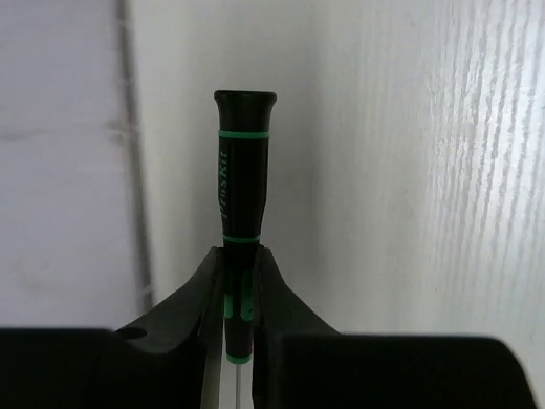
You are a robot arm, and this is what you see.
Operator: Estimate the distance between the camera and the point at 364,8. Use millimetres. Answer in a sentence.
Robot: I'd estimate 190 mm.
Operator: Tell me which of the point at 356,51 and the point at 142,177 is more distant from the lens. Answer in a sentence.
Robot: The point at 142,177, it's more distant.
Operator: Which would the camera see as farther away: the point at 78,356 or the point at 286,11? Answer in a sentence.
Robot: The point at 286,11 is further away.
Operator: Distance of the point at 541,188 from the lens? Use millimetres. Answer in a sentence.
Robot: The depth is 183 mm.
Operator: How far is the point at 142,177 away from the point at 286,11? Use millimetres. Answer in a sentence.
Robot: My estimate is 120 mm.
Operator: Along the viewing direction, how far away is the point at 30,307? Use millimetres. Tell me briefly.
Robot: About 281 mm.
